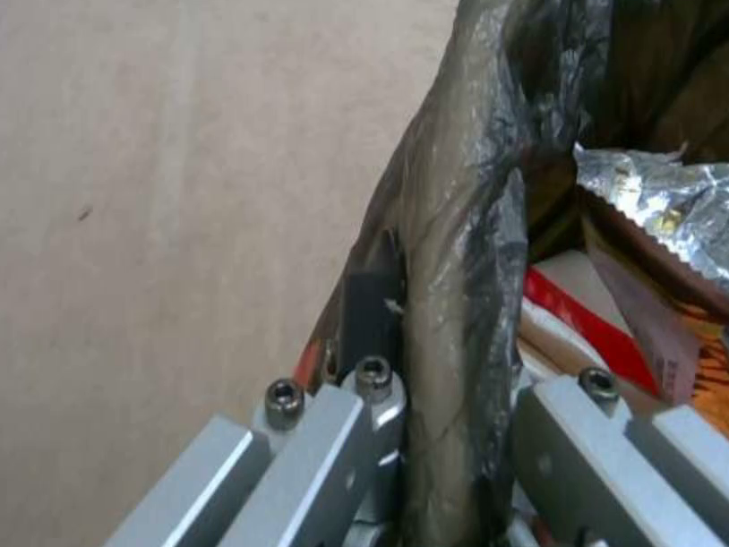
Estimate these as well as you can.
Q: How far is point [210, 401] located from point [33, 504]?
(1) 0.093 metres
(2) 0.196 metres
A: (2) 0.196 metres
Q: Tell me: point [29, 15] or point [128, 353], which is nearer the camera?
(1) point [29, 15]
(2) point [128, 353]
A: (2) point [128, 353]
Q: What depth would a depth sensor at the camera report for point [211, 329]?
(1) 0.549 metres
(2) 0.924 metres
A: (1) 0.549 metres
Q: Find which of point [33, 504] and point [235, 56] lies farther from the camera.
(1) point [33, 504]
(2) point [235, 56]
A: (2) point [235, 56]
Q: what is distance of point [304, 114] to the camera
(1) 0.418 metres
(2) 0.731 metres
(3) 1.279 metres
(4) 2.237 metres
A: (2) 0.731 metres
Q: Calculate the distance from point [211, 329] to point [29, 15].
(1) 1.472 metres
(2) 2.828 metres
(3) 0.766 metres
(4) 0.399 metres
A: (3) 0.766 metres
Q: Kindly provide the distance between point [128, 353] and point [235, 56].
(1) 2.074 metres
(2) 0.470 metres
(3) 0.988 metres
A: (2) 0.470 metres
